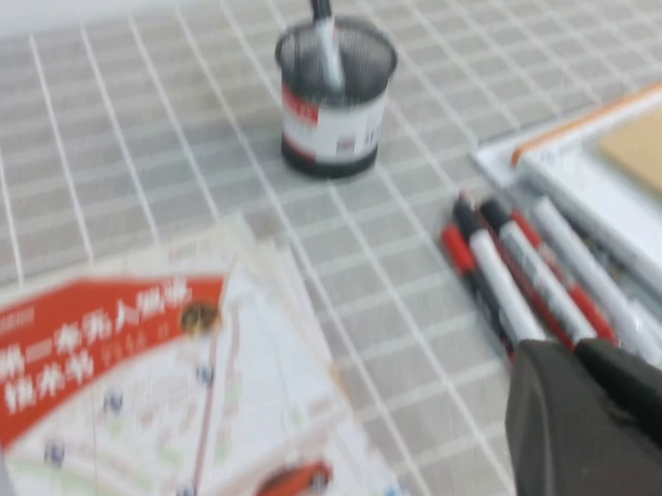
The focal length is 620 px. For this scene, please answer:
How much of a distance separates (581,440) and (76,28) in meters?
0.671

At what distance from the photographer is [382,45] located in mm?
471

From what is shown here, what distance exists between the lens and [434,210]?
499mm

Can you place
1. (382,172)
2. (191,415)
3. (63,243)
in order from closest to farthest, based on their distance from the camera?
(191,415) → (63,243) → (382,172)

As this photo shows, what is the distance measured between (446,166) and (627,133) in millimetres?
154

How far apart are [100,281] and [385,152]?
0.854ft

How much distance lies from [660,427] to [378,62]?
41.7cm

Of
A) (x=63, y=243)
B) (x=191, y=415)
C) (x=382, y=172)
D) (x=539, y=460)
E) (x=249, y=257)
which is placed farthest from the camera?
(x=382, y=172)

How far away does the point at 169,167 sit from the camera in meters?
0.519

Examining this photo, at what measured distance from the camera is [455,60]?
620 mm

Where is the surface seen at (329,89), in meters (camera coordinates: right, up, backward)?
(0.004, 0.122, -0.456)

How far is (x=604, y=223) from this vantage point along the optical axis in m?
0.469

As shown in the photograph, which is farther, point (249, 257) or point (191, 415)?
point (249, 257)

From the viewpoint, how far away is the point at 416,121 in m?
0.564

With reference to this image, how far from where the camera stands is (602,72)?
0.615 metres

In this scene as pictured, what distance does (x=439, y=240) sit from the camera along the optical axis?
480mm

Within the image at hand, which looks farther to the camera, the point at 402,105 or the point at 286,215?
the point at 402,105

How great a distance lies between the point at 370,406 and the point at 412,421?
0.088ft

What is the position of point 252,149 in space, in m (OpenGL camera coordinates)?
(-0.061, 0.092, -0.536)

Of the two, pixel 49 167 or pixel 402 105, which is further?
pixel 402 105

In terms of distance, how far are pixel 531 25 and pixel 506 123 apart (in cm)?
16.4

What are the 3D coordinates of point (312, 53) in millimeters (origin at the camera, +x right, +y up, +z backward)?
(-9, 151, -466)

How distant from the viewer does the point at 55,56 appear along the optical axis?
0.604 meters
